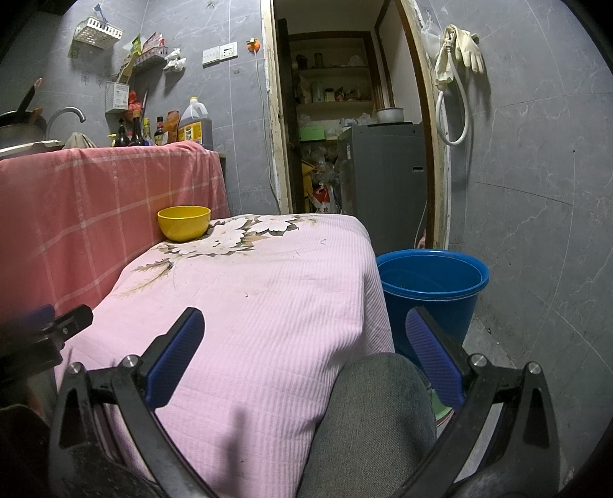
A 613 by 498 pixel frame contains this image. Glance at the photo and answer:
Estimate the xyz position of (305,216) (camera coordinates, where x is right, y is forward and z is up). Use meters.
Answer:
(0.007, 0.531, 0.061)

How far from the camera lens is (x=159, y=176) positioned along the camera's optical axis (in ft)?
1.597

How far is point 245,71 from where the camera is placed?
30.85 inches

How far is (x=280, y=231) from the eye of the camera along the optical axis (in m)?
0.482

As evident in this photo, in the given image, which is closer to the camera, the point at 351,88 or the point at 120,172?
the point at 120,172

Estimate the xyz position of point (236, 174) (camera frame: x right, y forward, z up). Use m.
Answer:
(-0.270, 0.924, 0.289)

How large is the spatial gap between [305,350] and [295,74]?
91.91 inches

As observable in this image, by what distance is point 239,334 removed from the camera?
202 mm

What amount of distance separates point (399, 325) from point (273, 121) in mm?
849

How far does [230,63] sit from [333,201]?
4.268ft

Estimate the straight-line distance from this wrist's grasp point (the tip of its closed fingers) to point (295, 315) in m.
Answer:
0.110

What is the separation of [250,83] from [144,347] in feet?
3.266

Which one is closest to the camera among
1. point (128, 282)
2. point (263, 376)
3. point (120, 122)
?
point (263, 376)

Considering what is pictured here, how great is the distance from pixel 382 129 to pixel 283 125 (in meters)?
0.601

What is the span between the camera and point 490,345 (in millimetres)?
625

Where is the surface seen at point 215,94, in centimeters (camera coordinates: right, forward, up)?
(-37.5, 81.8, 64.2)

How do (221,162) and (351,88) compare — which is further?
(351,88)

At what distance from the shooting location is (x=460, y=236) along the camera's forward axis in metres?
0.921

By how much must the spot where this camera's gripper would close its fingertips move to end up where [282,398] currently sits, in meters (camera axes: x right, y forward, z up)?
(-0.015, 0.015, -0.077)

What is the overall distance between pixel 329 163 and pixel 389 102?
83.7cm

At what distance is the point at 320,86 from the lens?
1864 millimetres

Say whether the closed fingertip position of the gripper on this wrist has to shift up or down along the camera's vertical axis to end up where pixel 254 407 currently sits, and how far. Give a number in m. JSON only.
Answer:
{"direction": "down", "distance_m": 0.079}

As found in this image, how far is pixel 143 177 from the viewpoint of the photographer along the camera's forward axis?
42.5cm

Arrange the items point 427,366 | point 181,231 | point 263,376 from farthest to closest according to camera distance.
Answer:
point 181,231
point 263,376
point 427,366

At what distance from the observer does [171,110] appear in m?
0.843

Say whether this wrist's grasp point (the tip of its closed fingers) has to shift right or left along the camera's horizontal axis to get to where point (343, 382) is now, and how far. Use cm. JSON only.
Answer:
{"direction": "right", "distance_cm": 3.4}

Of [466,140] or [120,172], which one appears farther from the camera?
[466,140]
